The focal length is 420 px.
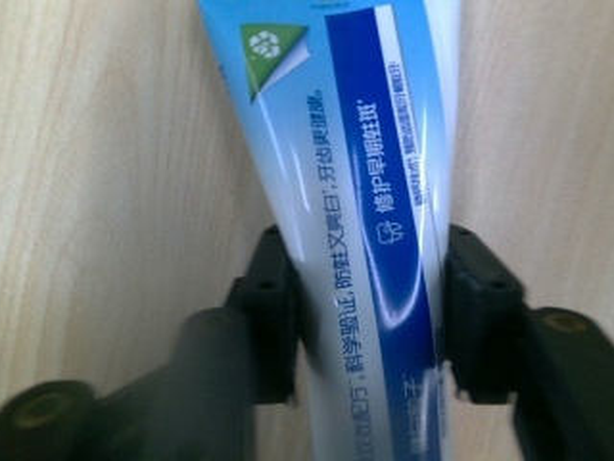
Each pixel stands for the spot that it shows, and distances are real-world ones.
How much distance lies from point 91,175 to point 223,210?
35mm

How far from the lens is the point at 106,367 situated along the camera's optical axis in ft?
0.389

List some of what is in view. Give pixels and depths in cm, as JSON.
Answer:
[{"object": "toothpaste tube", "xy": [359, 181], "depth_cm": 7.5}, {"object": "table", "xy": [47, 145], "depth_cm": 10.9}]

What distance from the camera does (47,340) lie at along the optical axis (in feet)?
0.385

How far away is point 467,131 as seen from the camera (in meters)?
0.106

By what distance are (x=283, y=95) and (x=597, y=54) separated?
8.6cm

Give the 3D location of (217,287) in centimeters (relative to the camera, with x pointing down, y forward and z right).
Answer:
(1.5, 11.4, -2.4)

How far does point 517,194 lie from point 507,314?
0.052 metres

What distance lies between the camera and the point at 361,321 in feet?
0.249

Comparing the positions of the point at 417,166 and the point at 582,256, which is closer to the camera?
the point at 417,166

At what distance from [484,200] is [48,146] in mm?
113

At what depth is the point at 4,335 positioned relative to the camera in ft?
0.385

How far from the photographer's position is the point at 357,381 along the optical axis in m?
0.076

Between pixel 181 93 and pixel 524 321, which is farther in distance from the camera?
pixel 181 93

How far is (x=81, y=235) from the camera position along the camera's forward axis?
0.368 ft

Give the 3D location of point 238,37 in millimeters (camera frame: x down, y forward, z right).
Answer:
(-35, 75, -12)

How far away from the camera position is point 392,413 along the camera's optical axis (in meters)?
0.076
